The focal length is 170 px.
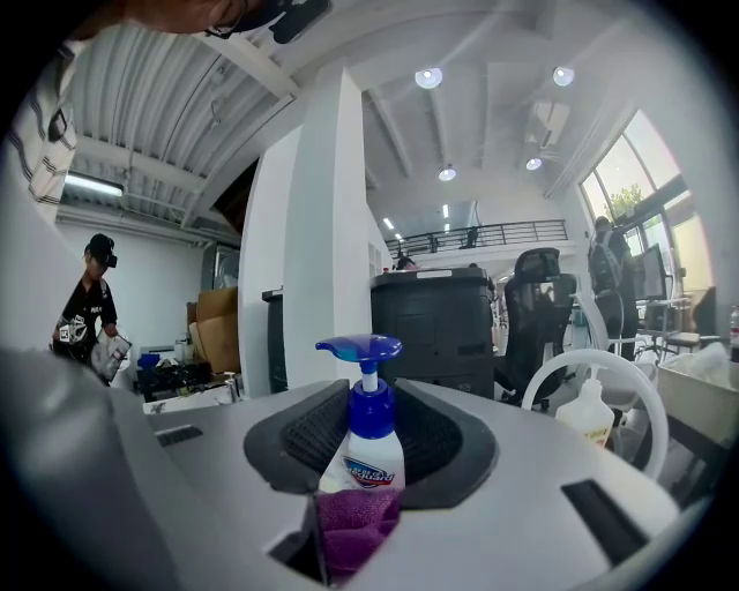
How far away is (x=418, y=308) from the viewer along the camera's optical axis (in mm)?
661

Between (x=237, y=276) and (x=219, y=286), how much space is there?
236mm

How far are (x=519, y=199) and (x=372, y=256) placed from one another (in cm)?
565.8

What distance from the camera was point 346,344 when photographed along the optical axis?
102mm

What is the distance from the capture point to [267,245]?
4.000ft

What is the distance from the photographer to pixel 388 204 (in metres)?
5.929

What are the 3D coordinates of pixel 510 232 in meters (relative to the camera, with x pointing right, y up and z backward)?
(4.424, 1.945, -4.455)

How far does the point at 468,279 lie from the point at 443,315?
0.546 ft

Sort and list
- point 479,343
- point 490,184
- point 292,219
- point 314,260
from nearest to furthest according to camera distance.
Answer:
point 314,260
point 292,219
point 479,343
point 490,184

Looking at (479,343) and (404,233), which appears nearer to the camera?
(479,343)

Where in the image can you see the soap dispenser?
(367,454)

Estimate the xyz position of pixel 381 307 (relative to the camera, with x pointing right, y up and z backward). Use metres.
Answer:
(0.045, -0.054, -0.703)

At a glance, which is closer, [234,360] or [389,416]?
[389,416]

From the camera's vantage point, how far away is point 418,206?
565.2cm

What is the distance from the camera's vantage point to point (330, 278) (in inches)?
17.88

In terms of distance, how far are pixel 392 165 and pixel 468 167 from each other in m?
2.468

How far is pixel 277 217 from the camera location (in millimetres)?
1296

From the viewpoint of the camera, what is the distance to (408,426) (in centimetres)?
8.6
